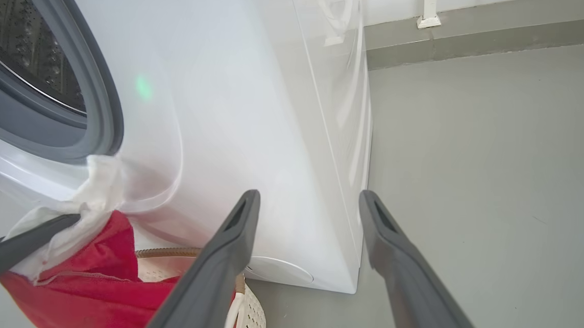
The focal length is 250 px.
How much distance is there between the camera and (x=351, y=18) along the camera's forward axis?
0.351m

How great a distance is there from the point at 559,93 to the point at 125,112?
85.8 centimetres

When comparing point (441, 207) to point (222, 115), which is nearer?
point (222, 115)

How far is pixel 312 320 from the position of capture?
394 mm

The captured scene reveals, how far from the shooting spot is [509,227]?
0.392 m

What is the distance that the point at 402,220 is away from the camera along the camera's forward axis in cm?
46.2

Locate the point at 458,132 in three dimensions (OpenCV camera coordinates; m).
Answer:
(0.388, -0.072, 0.561)

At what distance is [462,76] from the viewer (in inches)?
27.24

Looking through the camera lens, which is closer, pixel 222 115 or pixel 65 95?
pixel 222 115

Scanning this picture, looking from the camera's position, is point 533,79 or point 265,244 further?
point 533,79

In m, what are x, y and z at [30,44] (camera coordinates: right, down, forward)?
(-0.438, -0.200, 0.401)

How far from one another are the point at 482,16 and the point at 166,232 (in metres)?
1.077

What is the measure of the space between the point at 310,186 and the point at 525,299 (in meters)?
0.367

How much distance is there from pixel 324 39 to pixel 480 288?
40.3 cm

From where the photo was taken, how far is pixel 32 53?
0.398 metres

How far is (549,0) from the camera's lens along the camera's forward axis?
0.719 m

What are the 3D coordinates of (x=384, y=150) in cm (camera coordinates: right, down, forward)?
(22.4, -3.3, 59.6)

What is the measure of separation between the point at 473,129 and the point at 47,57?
863mm

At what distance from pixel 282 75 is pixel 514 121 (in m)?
0.642

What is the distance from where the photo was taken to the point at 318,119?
0.666ft

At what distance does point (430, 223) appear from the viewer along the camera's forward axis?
1.448 feet

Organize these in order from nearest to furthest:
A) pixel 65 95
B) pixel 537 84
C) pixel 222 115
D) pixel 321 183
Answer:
pixel 222 115 < pixel 321 183 < pixel 65 95 < pixel 537 84

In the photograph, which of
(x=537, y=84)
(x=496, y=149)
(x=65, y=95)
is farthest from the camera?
(x=537, y=84)
